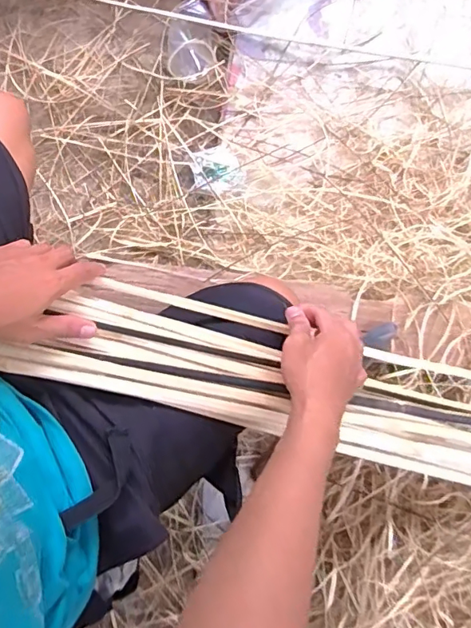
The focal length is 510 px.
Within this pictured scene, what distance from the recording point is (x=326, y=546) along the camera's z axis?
771mm

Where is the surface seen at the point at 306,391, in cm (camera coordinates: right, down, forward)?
(6.2, 6.2, 51.5)

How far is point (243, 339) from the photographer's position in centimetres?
60.8

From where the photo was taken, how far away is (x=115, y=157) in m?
0.85

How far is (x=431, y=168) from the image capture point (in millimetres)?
969

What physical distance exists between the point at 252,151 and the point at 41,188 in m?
0.39

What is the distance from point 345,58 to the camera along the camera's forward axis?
0.94 metres

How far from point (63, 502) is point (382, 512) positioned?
0.45 meters

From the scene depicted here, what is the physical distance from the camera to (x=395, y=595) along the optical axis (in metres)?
0.72

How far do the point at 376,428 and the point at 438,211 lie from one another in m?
0.48

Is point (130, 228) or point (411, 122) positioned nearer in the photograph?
point (130, 228)

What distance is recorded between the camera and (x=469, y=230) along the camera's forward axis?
95.3 cm

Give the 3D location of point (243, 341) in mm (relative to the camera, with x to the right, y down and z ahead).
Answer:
(4, 22, 605)

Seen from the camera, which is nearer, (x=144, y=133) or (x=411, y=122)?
(x=144, y=133)

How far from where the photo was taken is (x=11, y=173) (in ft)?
1.81

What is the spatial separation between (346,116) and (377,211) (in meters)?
0.20

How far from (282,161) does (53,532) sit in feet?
2.26

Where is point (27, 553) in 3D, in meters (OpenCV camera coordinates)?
(-0.152, 0.163, 0.391)

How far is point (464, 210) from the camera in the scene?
3.145 ft

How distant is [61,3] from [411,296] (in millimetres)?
820
